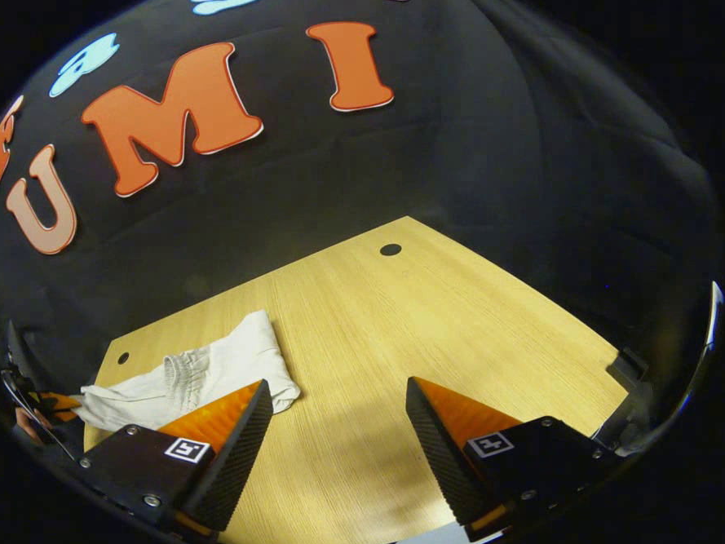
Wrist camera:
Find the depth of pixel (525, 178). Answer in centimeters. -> ~61.1 centimeters
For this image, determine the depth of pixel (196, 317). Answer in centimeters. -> ~63.3 centimeters
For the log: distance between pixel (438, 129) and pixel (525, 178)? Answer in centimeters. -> ~30.1 centimeters
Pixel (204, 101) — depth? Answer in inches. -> ~14.1 inches
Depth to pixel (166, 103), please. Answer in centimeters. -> ~31.5 centimeters
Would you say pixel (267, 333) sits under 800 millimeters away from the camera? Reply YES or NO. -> YES
